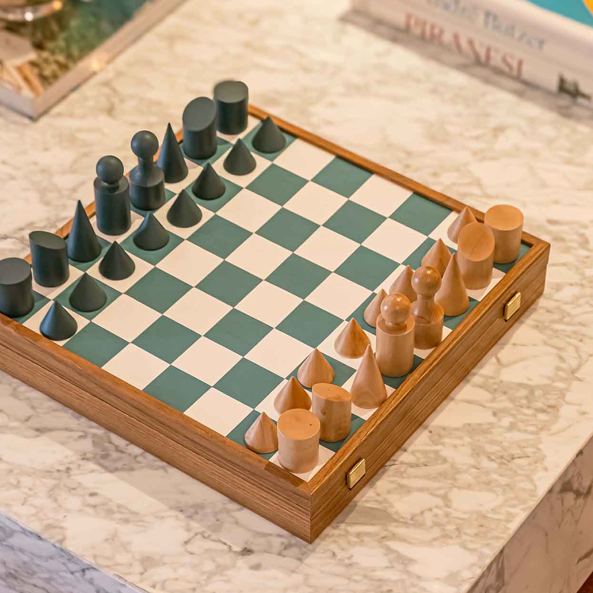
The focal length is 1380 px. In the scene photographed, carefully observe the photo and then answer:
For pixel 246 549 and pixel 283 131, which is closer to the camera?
pixel 246 549

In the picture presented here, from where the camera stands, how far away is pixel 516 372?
62.2 inches

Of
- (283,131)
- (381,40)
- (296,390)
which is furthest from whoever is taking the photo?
(381,40)

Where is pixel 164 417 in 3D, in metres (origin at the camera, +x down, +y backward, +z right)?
(0.12, -1.40, -0.13)

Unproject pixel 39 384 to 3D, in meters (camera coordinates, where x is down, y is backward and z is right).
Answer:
(0.10, -1.53, -0.29)

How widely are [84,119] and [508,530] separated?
2.82 feet

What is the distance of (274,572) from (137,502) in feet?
0.55

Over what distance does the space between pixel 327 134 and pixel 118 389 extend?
0.61m

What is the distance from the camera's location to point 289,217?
1.63 meters

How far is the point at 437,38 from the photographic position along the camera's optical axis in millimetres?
2026

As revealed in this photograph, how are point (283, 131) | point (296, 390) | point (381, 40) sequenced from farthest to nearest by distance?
point (381, 40), point (283, 131), point (296, 390)

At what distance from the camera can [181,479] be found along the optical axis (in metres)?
1.46

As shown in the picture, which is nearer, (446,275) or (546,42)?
(446,275)

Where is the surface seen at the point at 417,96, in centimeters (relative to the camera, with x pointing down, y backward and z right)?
(-28, -196, 17)

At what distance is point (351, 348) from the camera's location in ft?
4.81

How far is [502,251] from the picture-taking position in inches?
61.5

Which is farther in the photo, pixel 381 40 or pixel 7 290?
pixel 381 40

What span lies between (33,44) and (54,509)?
80cm

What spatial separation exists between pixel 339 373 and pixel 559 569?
0.37 metres

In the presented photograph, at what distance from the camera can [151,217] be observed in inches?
61.8

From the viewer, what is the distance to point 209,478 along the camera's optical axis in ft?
4.73

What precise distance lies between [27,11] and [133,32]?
0.16 meters

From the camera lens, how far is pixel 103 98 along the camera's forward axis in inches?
76.7
